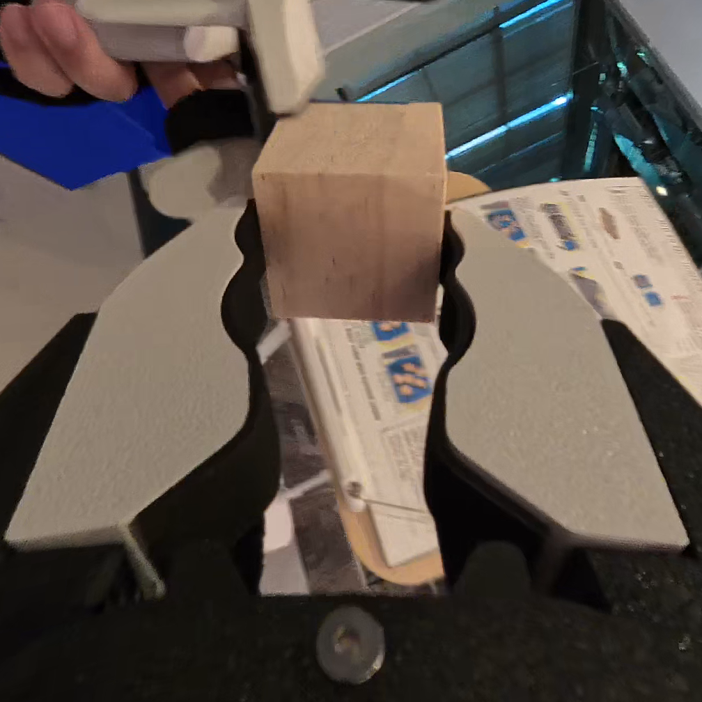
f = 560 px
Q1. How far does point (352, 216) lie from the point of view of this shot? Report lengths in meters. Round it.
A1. It's roughly 0.11 m from the lens.

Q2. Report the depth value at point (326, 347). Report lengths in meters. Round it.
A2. Maybe 0.50 m.

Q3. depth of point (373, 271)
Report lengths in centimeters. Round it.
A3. 12 cm from the camera.

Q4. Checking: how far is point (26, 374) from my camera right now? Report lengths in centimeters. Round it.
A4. The camera is 8 cm from point (26, 374).

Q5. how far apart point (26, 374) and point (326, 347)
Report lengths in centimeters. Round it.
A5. Straight line: 42 cm.

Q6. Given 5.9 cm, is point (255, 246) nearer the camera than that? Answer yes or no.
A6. No

